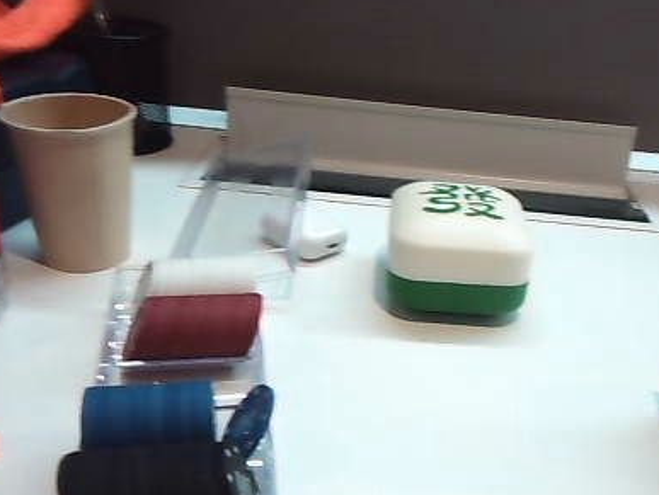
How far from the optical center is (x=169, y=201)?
0.615 meters

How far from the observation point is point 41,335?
439 millimetres

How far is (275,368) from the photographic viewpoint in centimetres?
41.4

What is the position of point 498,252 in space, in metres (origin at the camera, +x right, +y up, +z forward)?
(0.097, -0.003, 0.437)

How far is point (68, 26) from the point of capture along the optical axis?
2.153 feet

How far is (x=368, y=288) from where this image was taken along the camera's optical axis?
1.641 ft

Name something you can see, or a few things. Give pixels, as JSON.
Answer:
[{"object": "clear plastic chip rack", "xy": [176, 449]}]

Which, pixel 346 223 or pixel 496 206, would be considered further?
pixel 346 223

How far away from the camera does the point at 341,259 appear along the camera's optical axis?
536 millimetres

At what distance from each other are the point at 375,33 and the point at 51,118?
312 millimetres

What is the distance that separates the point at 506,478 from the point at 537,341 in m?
0.126

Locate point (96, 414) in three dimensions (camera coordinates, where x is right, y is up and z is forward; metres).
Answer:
(-0.092, -0.067, 0.318)

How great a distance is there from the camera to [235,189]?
0.640 metres

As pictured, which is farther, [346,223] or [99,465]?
[346,223]

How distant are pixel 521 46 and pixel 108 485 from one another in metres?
0.549

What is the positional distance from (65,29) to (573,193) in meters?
0.439

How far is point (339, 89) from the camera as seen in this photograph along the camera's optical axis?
0.734 metres

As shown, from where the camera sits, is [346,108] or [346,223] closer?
[346,223]
